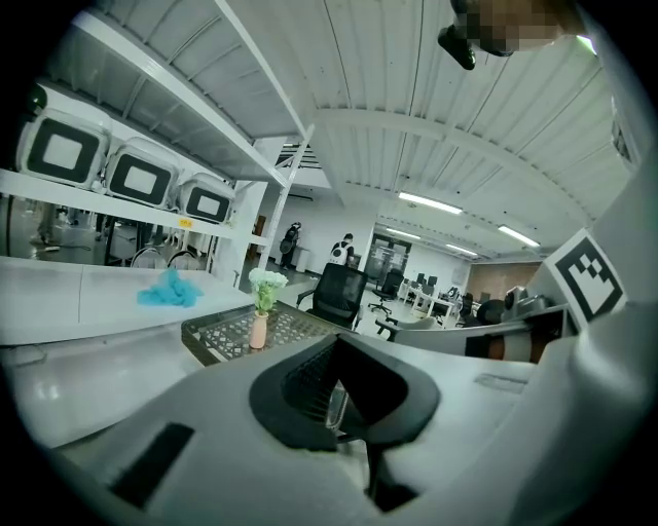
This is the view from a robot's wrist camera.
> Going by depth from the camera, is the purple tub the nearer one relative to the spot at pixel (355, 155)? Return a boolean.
I don't see any purple tub in this image.
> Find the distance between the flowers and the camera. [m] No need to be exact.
roughly 0.5 m
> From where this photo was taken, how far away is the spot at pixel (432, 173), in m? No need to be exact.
roughly 2.2 m
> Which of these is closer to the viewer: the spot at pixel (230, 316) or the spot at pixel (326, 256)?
the spot at pixel (230, 316)
